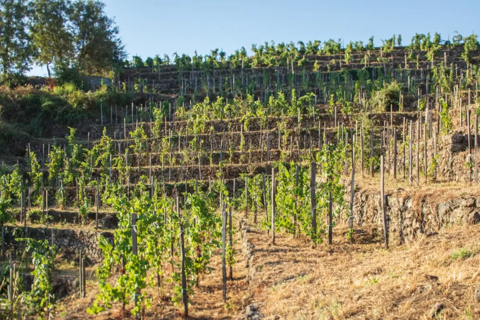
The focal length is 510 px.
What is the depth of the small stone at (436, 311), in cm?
605.1
